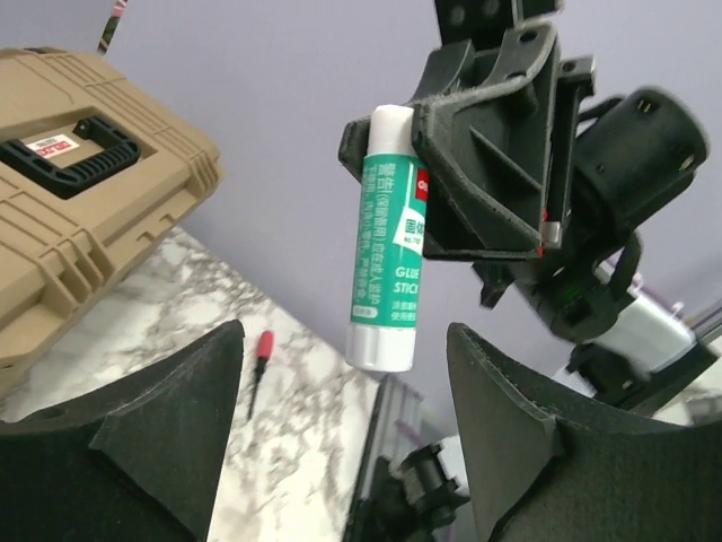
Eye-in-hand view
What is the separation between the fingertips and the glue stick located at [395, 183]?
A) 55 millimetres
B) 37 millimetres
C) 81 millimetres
A
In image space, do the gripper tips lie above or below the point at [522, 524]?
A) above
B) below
A
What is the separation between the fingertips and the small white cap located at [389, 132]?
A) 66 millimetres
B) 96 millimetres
A
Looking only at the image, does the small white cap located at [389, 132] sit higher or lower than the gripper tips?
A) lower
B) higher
B
